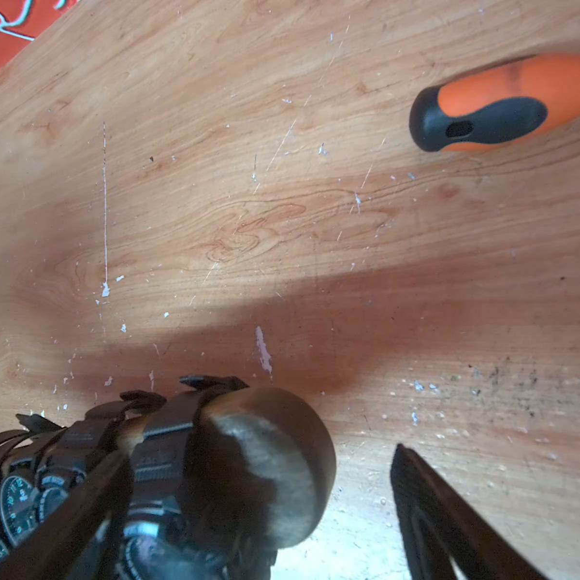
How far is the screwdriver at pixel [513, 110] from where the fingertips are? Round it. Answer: 17 centimeters
